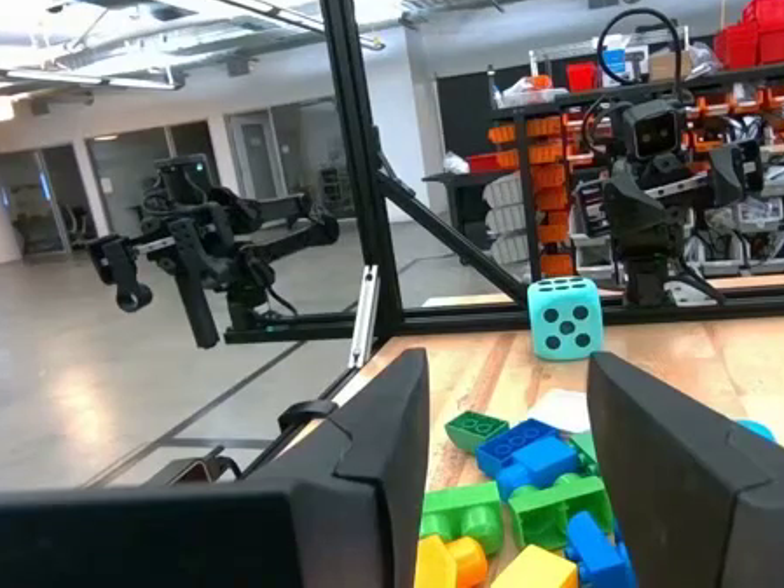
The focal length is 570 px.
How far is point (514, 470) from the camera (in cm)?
39.7
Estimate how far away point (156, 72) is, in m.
5.19
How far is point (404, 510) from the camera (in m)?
0.07
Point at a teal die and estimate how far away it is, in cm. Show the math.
Position in the image: (564, 299)
Endpoints: (561, 279), (570, 358)
Apparent size = √((570 - 561)² + (358 - 279)²) = 80 px
Actual size ≈ 9.2 cm
Depth = focal length × actual size / apparent size = 570 × 9.2 / 80 = 65.5 cm
